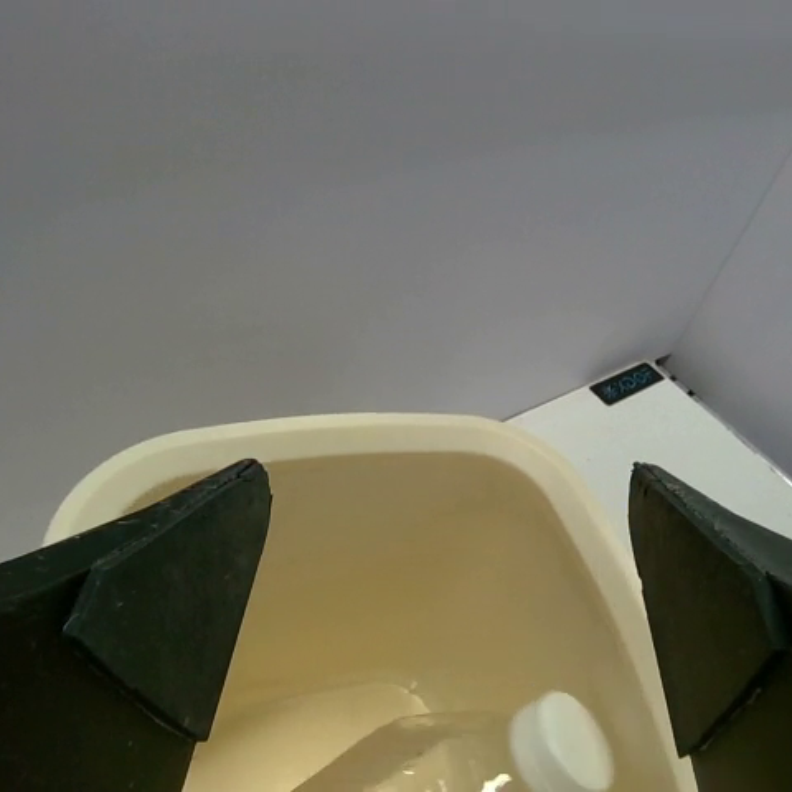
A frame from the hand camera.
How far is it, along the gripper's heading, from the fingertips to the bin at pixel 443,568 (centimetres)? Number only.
6.7

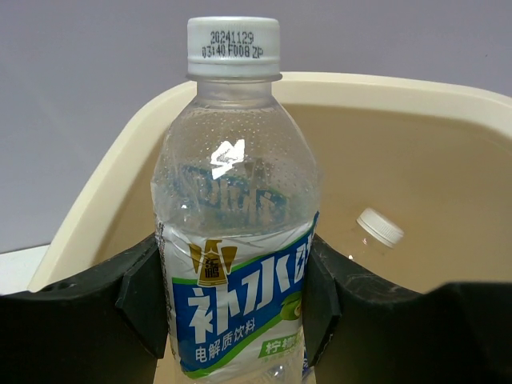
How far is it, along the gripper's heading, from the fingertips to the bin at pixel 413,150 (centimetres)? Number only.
3.8

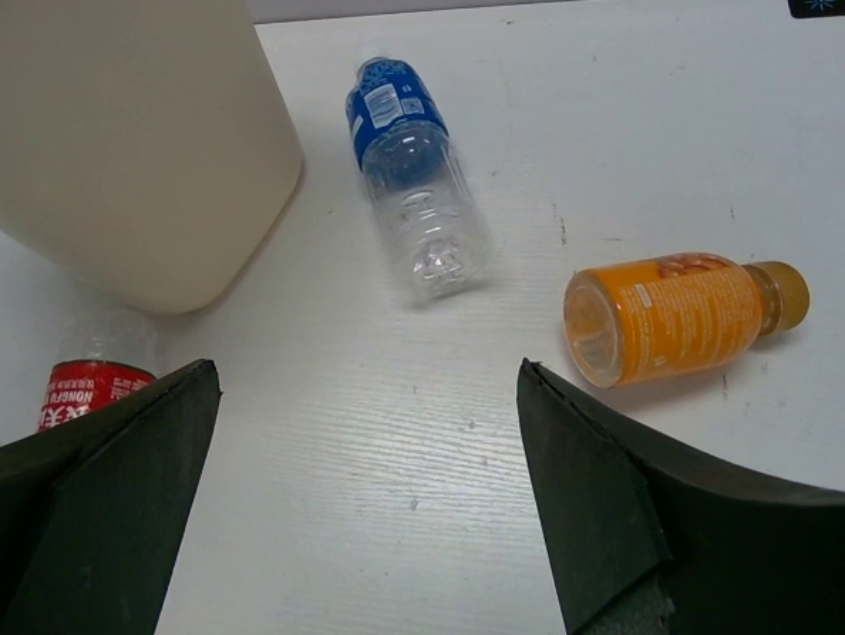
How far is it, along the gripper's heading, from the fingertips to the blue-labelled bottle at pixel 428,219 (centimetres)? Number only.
16.2

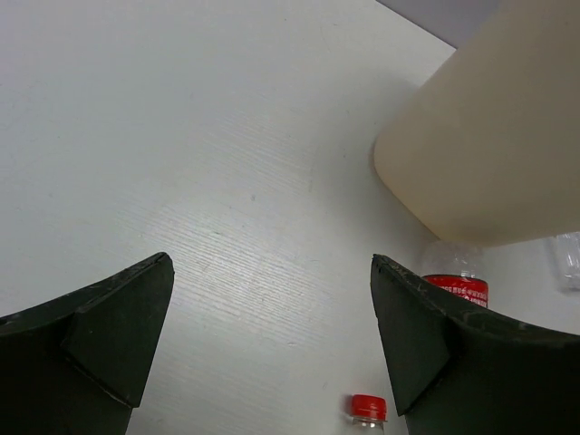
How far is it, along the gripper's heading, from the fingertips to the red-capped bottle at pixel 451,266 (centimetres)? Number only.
10.0

